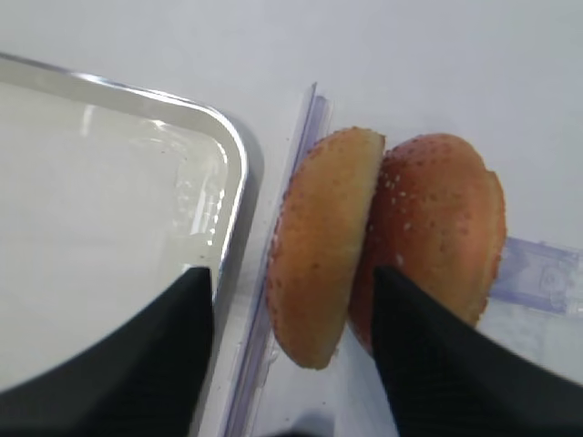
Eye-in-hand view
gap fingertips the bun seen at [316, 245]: 1.6 centimetres.
